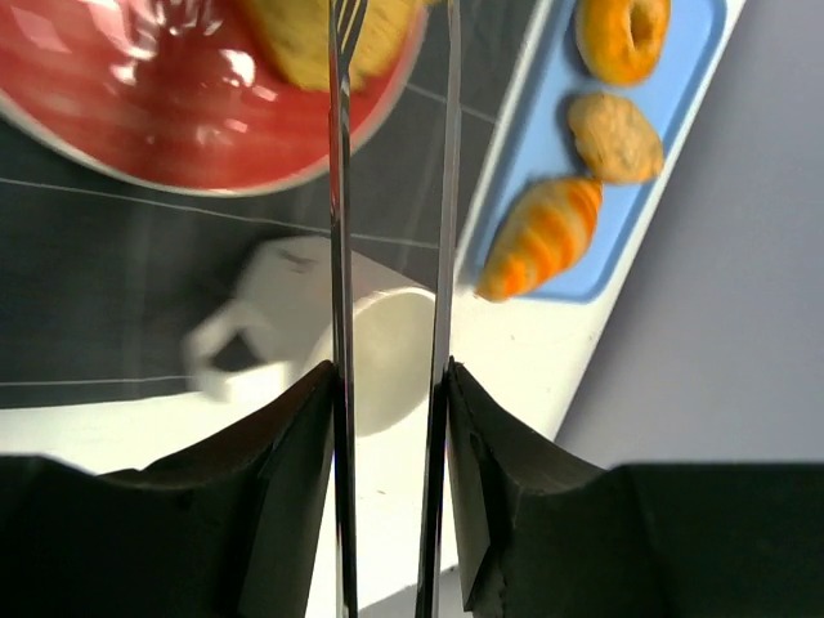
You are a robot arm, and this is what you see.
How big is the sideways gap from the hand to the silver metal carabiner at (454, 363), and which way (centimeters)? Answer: No silver metal carabiner in view, so I can't say.
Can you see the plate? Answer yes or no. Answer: Yes.
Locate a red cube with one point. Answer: This image doesn't seem to have a red cube in it.
